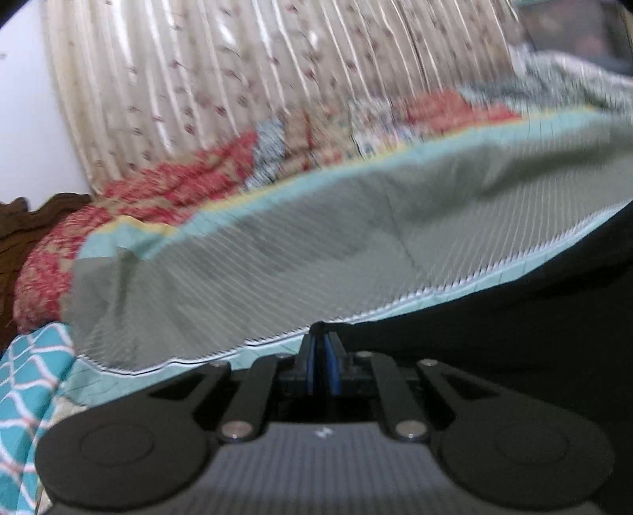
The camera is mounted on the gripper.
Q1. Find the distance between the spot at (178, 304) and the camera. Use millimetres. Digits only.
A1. 425

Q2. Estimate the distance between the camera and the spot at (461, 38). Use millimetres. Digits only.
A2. 859

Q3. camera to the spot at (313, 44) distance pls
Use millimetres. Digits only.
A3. 843

